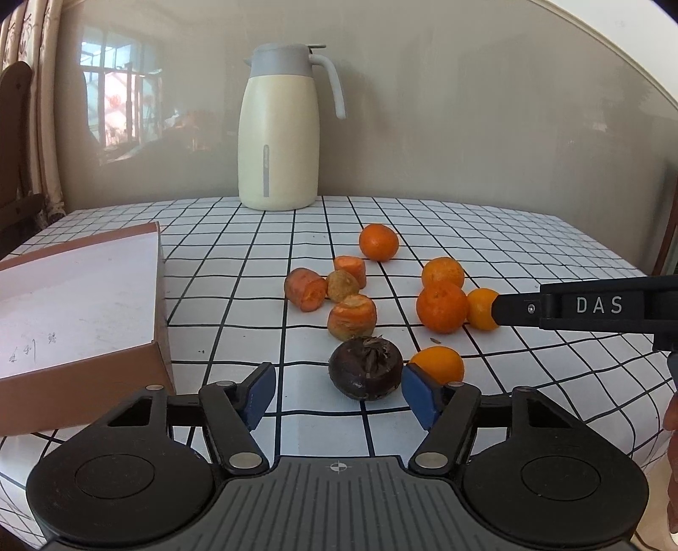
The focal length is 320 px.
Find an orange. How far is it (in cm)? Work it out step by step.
Position in the image: (377, 242)
Edges: (359, 235), (397, 251)
Span in the image = √((397 - 359)² + (251 - 235)²) = 41 px
Real span ≈ 4.2 cm
Distance = focal length × real span / span in the image = 320 × 4.2 / 41 = 32.8 cm
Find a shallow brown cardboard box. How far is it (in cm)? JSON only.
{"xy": [74, 393], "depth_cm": 11.8}
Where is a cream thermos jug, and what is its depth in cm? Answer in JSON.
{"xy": [279, 131], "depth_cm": 41.4}
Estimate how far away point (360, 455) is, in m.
0.143
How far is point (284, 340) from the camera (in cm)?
21.7
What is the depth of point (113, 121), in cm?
46.6
